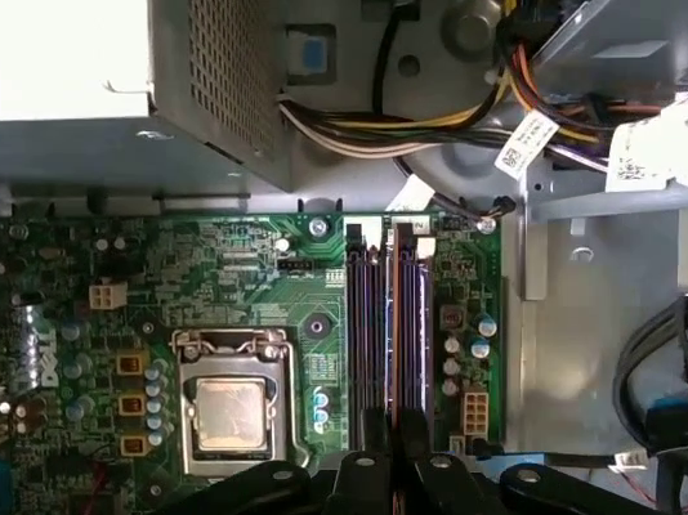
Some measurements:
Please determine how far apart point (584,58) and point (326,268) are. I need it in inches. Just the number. 4.9
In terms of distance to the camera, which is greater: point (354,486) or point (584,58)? point (584,58)
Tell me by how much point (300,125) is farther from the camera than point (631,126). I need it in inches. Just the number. 3.3
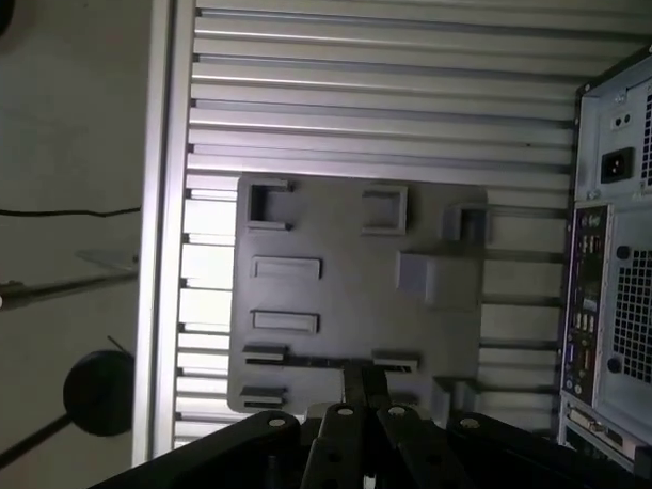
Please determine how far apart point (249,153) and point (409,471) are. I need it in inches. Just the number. 12.9
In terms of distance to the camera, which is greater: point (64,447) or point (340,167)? point (64,447)
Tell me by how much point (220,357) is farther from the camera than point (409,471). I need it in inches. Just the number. 11.4
